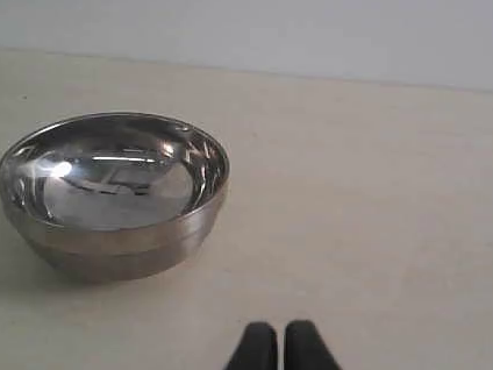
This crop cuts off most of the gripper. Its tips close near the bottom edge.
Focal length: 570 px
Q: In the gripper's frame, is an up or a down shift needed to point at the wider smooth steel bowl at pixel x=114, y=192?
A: down
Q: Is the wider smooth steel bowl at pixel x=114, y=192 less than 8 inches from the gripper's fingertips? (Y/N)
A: N
